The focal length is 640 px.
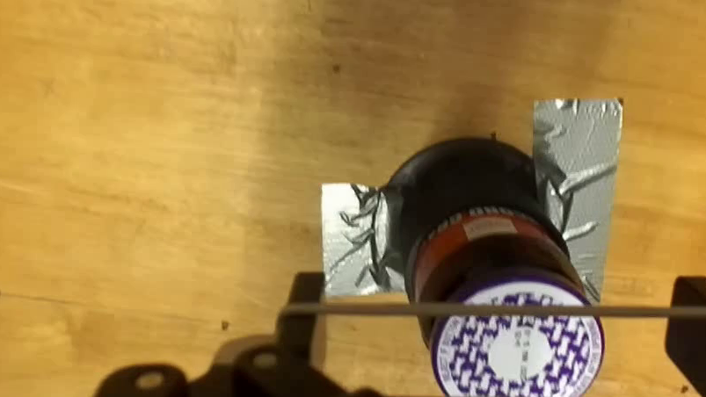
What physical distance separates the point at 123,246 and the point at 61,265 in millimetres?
38

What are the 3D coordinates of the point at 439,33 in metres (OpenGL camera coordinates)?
(0.045, 0.086, -0.336)

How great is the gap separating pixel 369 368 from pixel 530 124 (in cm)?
17.5

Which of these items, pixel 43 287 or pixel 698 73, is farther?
pixel 43 287

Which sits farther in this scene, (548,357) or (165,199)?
(165,199)

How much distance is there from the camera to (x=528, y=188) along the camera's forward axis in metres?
0.335

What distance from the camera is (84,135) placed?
356 millimetres

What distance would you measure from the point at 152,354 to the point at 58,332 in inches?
2.22

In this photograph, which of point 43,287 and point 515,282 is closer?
point 515,282

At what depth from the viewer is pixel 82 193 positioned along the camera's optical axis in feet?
1.200

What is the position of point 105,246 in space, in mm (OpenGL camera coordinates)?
(-141, -28, -375)

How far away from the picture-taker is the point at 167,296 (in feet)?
1.257

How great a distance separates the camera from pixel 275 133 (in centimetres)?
35.4

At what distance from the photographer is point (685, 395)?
39.6cm

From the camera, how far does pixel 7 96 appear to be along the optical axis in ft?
1.152

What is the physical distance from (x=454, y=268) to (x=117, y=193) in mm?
208

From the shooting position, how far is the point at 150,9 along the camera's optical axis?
336mm

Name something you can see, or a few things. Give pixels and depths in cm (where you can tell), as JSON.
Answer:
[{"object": "printed lid", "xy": [518, 354], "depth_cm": 23.5}, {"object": "rubber band", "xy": [357, 309]}]
